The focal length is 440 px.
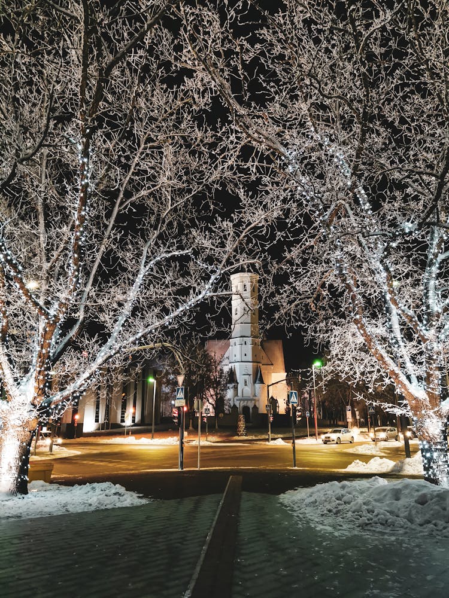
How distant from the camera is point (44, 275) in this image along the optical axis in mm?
11633

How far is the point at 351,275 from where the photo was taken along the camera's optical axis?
10.9 m

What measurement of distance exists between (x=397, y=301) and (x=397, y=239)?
2.16m

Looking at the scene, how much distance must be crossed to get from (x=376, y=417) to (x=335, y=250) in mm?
72706

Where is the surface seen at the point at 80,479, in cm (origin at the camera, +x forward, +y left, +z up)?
(1524, 497, -626)

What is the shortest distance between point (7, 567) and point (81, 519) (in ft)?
9.63

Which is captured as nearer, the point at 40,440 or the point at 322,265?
the point at 322,265

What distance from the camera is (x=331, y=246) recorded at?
10195mm

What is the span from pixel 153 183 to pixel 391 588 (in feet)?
35.0

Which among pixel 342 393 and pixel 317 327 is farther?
pixel 342 393

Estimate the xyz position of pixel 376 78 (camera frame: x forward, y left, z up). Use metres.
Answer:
(10.33, -3.55, 5.18)

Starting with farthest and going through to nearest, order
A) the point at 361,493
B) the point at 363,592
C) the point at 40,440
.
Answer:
the point at 40,440 > the point at 361,493 > the point at 363,592

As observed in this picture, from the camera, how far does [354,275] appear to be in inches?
428

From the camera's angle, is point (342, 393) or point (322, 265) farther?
point (342, 393)

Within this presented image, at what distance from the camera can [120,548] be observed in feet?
20.5

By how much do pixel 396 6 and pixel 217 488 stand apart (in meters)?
11.6

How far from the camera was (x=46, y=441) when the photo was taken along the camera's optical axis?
4016 cm

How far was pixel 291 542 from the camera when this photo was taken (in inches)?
254

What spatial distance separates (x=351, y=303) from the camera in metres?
11.1

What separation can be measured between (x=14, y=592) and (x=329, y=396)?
7215 cm

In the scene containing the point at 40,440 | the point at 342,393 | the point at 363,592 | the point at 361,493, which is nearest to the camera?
the point at 363,592

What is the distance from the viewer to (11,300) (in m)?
11.2

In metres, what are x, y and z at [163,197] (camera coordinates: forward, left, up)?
(12.83, 1.77, 2.95)
